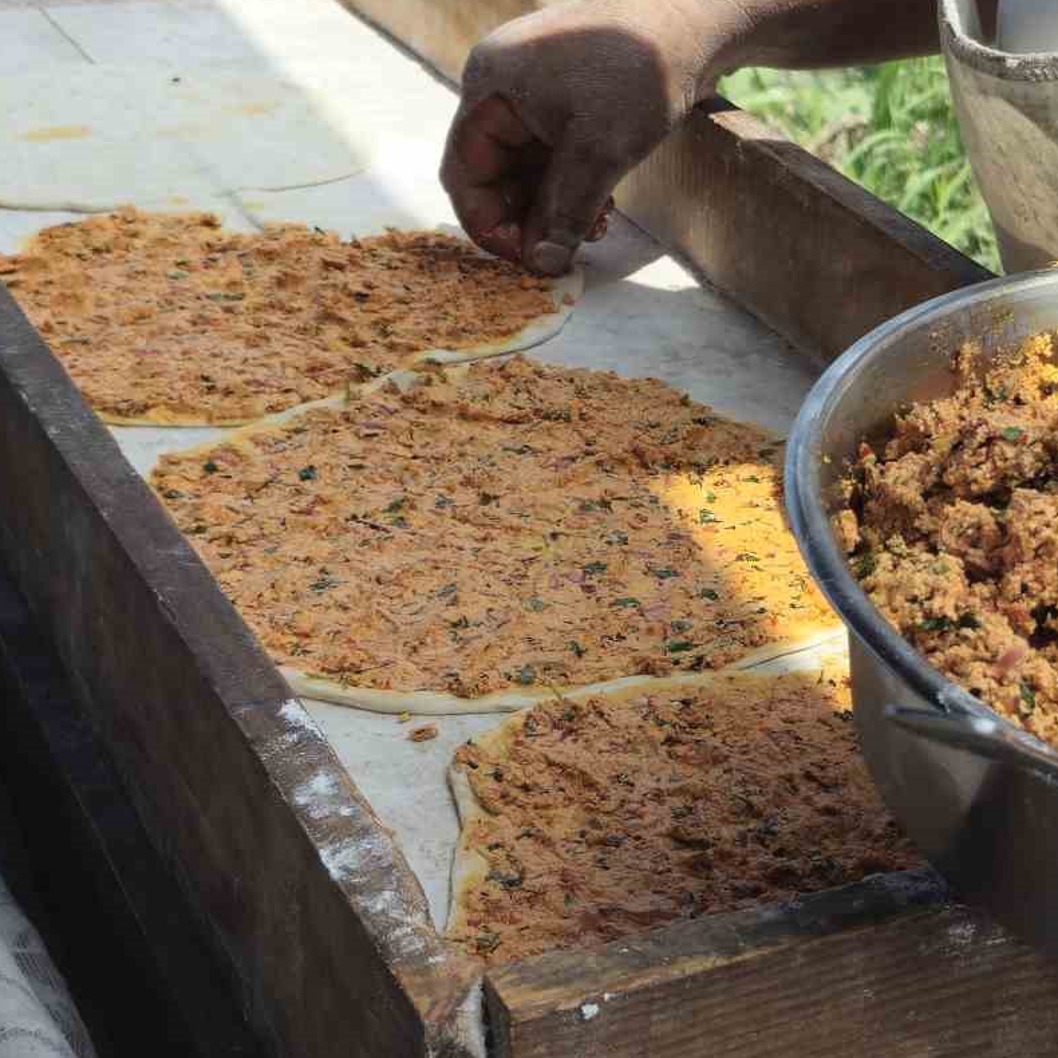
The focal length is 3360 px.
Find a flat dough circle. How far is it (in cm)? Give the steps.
Pixel: (498, 535)
Opposite edges: (184, 528), (794, 548)
Size in the image = sqrt((794 - 184)**2 + (548 - 528)**2) = 610 px
Physical size ~ 24.6 cm
Distance from the camera = focal length * physical size / size in the image = 3360 * 24.6 / 610 = 135.5 cm
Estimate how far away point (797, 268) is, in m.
1.532
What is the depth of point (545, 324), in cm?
155.0
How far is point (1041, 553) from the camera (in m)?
1.042
